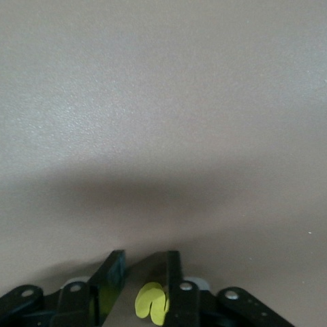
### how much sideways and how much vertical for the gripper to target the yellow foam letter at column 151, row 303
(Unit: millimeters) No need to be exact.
Right by 5 mm / down by 19 mm

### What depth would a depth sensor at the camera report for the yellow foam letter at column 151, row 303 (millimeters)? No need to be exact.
156 mm

